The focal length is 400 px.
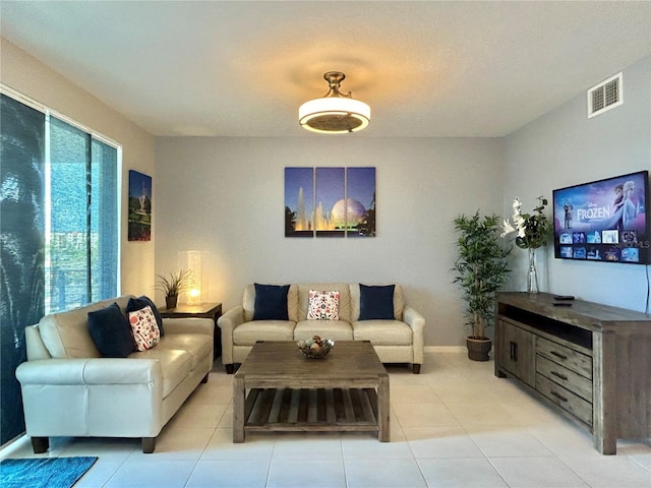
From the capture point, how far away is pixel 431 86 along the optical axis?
3.48 meters

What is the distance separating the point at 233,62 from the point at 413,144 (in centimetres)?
283

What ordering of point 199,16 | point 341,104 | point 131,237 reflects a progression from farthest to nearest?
1. point 131,237
2. point 341,104
3. point 199,16

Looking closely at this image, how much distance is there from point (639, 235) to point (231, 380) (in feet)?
12.3

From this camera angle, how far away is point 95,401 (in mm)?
2623

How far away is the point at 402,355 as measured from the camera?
169 inches

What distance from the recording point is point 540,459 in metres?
2.56

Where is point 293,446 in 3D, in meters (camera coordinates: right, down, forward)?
(-0.22, 1.39, 2.73)

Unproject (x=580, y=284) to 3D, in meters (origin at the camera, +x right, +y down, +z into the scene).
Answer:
(2.34, 0.37, 3.67)

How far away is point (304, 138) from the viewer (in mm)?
5152

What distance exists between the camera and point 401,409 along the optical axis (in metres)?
3.35

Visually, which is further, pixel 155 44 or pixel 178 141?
pixel 178 141

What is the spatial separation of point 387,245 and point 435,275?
735 millimetres

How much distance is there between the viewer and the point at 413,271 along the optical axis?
515cm

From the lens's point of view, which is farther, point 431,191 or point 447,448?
point 431,191

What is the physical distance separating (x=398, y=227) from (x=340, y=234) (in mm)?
757

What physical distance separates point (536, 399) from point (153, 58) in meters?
4.26

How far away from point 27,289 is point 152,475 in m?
1.60

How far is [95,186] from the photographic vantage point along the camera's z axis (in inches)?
149

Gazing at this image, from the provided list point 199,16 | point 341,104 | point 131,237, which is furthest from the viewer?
point 131,237

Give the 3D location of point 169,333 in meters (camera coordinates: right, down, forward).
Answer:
(-1.56, 0.90, 3.99)

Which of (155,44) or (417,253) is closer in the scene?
(155,44)

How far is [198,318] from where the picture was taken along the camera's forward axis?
4238 mm
